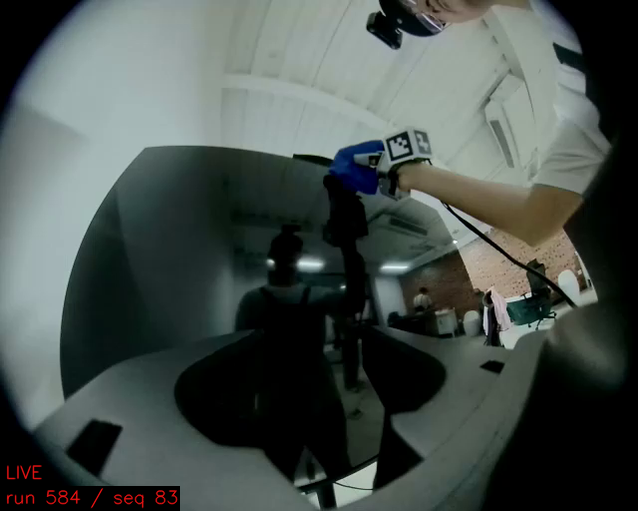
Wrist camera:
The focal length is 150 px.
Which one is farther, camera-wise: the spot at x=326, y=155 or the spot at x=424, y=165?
spot at x=326, y=155
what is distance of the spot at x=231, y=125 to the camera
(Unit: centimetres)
103.2
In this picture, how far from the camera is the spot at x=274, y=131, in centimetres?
119.4
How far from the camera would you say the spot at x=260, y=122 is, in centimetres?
108.5
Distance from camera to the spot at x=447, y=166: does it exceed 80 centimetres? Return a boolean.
True
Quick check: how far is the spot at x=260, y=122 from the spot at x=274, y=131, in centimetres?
16.0
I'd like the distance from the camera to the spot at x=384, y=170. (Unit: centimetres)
29.3
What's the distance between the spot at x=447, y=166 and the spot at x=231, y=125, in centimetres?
274.4
